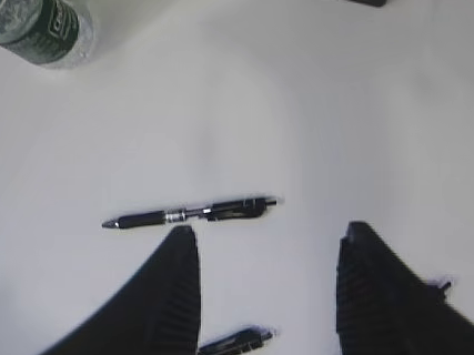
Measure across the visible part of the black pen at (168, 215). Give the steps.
True span: about 13.6 cm
Edge pixels: (111, 220), (273, 206)
Apparent span = sqrt((273 - 111)^2 + (220 - 206)^2) = 163 px
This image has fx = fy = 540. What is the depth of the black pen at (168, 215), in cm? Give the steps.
Distance = focal length * true span / apparent span = 540 * 13.6 / 163 = 45.1 cm
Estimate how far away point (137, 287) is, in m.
0.09
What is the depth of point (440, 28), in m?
0.43
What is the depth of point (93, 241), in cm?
45.9
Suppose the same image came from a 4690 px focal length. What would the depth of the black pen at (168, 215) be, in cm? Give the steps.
Distance = focal length * true span / apparent span = 4690 * 13.6 / 163 = 391.3 cm
